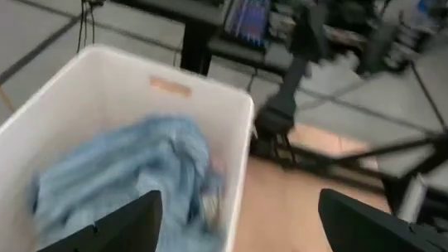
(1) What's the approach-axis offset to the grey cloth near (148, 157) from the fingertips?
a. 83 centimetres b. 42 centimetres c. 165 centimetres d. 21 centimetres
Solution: d.
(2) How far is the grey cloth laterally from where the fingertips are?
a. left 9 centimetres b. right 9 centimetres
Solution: a.
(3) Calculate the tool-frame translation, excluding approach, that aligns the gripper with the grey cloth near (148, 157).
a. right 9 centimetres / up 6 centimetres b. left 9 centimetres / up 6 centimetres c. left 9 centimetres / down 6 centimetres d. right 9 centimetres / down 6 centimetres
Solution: c.
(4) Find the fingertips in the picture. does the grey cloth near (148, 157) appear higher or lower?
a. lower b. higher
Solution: b.
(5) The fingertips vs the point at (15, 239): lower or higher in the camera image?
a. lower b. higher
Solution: b.
